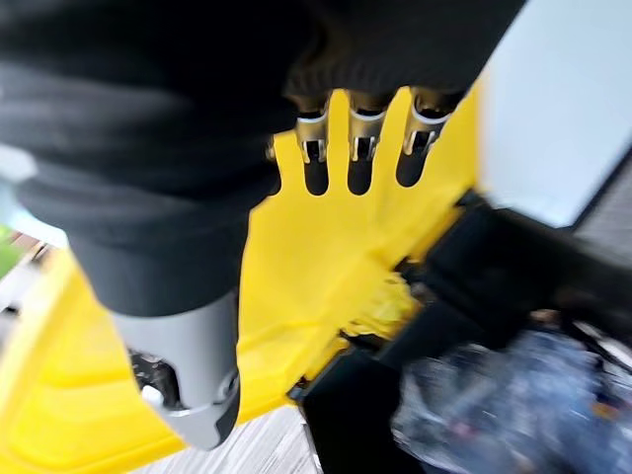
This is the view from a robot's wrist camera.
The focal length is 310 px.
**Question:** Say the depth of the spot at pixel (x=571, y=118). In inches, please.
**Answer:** Approximately 13.5 in.

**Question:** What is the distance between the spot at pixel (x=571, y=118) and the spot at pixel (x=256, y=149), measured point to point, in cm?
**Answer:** Estimated: 43.0 cm.

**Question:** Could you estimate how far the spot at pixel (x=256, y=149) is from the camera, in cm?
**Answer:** 6.5 cm or so.

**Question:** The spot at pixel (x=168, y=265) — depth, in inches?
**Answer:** The spot at pixel (x=168, y=265) sits about 2.8 in away.

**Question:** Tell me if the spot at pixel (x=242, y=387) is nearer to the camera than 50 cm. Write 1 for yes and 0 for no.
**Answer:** 1

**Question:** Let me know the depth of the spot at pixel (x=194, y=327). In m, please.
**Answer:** I'd estimate 0.082 m.

